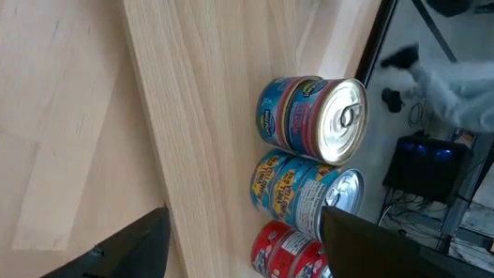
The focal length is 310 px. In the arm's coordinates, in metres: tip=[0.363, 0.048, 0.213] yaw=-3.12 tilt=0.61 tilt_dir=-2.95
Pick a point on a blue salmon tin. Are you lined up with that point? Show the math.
Blue salmon tin: pixel (271, 109)
Spot straight below the gripper: (92, 135)
Offset right in the image ≈ 0.168 m
Offset up in the image ≈ 0.021 m
Image right, in the arm's axes = (cos(yaw), sin(yaw)) = (cos(-3.12), sin(-3.12)) = (-1.000, -0.022)
Image up, in the arm's axes = (-sin(yaw), cos(yaw)) = (0.022, -1.000)
Move = offset right × image right + offset up × image up = 0.168 × (-1.000, -0.022) + 0.021 × (0.022, -1.000) = (-0.168, -0.025) m
Goal = tip + move = (0.363, 0.048) + (-0.168, -0.025) = (0.195, 0.023) m
Distance to move = √((-0.168)² + (-0.025)²) = 0.170 m
Lined up (within 0.02 m)? 0.170 ≥ 0.02, so no
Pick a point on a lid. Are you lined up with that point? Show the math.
Lid: pixel (344, 109)
Spot straight below the gripper: (92, 135)
Offset right in the image ≈ 0.213 m
Offset up in the image ≈ 0.023 m
Image right, in the arm's axes = (cos(yaw), sin(yaw)) = (cos(-3.12), sin(-3.12)) = (-1.000, -0.022)
Image up, in the arm's axes = (-sin(yaw), cos(yaw)) = (0.022, -1.000)
Move = offset right × image right + offset up × image up = 0.213 × (-1.000, -0.022) + 0.023 × (0.022, -1.000) = (-0.212, -0.028) m
Goal = tip + move = (0.363, 0.048) + (-0.212, -0.028) = (0.151, 0.020) m
Distance to move = √((-0.212)² + (-0.028)²) = 0.214 m
Lined up (within 0.02 m)? 0.214 ≥ 0.02, so no
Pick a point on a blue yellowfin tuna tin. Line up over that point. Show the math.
Blue yellowfin tuna tin: pixel (313, 186)
Spot straight below the gripper: (92, 135)
Offset right in the image ≈ 0.180 m
Offset up in the image ≈ -0.051 m
Image right, in the arm's axes = (cos(yaw), sin(yaw)) = (cos(-3.12), sin(-3.12)) = (-1.000, -0.022)
Image up, in the arm's axes = (-sin(yaw), cos(yaw)) = (0.022, -1.000)
Move = offset right × image right + offset up × image up = 0.180 × (-1.000, -0.022) + (-0.051) × (0.022, -1.000) = (-0.181, 0.047) m
Goal = tip + move = (0.363, 0.048) + (-0.181, 0.047) = (0.182, 0.095) m
Distance to move = √((-0.181)² + 0.047²) = 0.187 m
Lined up already (within 0.02 m)? 0.187 ≥ 0.02, so no
